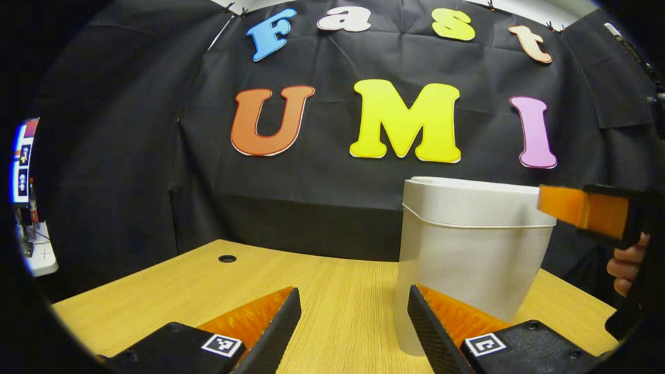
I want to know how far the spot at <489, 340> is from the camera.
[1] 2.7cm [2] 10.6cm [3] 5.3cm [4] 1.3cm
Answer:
3
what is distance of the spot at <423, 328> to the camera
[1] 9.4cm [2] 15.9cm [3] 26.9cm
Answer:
1
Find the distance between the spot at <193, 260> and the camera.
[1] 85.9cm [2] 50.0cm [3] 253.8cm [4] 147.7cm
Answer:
2
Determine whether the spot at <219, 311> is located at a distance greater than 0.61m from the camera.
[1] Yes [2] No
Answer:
2
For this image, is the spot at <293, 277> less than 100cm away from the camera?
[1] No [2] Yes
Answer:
2
